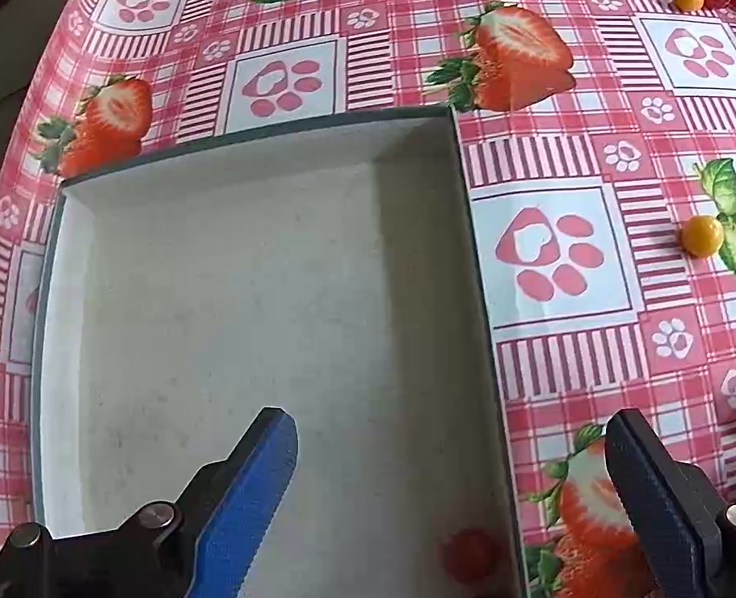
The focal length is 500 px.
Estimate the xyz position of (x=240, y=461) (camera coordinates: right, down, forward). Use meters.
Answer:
(-0.026, 0.032, 0.094)

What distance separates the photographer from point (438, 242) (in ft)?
0.704

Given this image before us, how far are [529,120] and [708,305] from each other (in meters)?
0.125

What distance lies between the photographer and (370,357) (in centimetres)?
20.4

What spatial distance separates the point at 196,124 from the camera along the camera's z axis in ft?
0.875

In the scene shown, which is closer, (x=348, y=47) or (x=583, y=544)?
(x=583, y=544)

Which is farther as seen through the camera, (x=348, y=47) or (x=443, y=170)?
(x=348, y=47)

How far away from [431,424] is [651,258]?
122mm

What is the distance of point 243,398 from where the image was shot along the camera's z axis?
0.685 ft

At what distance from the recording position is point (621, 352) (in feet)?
0.617

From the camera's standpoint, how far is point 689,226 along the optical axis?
0.187 meters

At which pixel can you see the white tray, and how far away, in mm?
(252, 247), 230 mm

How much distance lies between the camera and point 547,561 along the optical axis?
0.170m

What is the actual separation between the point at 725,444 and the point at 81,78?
422 millimetres

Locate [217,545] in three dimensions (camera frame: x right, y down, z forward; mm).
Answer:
(-27, 42, 76)

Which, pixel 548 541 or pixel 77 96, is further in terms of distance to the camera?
pixel 77 96

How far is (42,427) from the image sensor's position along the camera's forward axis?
0.637 feet

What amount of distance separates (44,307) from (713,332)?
314 mm
